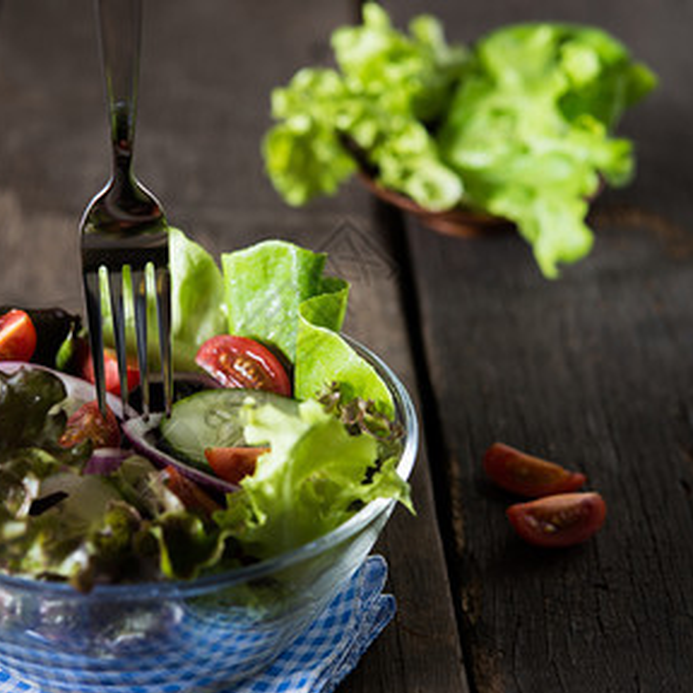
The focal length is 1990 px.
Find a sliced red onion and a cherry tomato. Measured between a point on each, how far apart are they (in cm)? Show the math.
Sliced red onion: at (70, 386), depth: about 59.4 cm
Cherry tomato: at (528, 472), depth: about 68.1 cm
Difference across the image: about 15.1 cm
Depth difference = 68.1 - 59.4 = 8.7 cm
Distance = sqrt(difference across the image^2 + depth difference^2) = sqrt(15.1^2 + 8.7^2) = 17.4 cm
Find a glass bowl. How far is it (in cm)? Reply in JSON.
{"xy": [135, 614], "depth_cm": 51.6}
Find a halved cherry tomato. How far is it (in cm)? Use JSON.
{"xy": [559, 518], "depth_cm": 64.5}
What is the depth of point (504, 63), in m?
0.89
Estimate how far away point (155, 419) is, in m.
0.58
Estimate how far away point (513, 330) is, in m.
0.79
